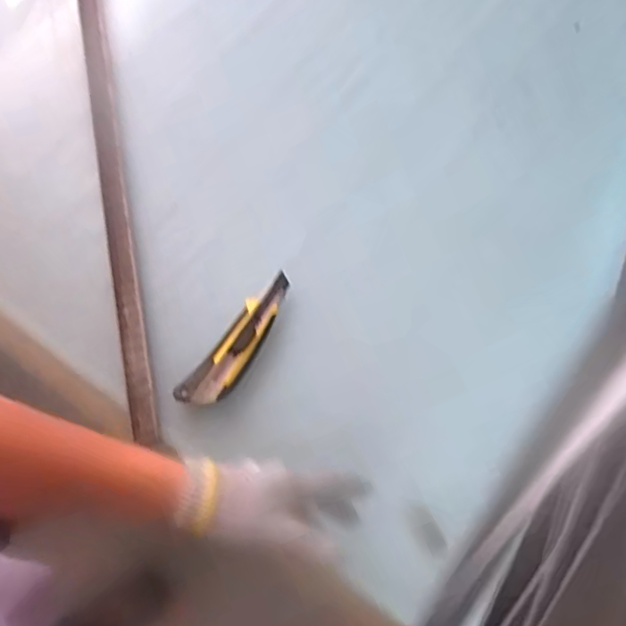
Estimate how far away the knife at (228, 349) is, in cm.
59.0
